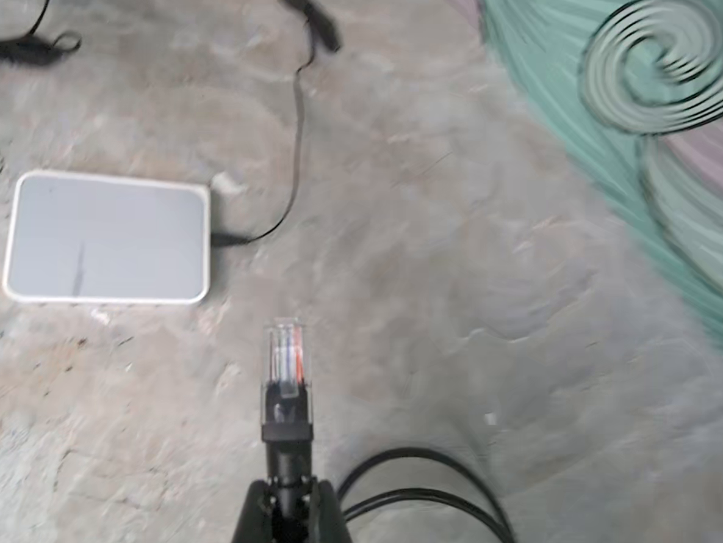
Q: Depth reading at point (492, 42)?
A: Around 45.7 centimetres.
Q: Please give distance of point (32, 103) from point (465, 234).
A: Around 32.6 centimetres.
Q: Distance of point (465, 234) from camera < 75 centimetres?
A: Yes.
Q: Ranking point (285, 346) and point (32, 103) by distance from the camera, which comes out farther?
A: Point (32, 103).
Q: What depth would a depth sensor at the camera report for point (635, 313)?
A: Around 42.6 centimetres.
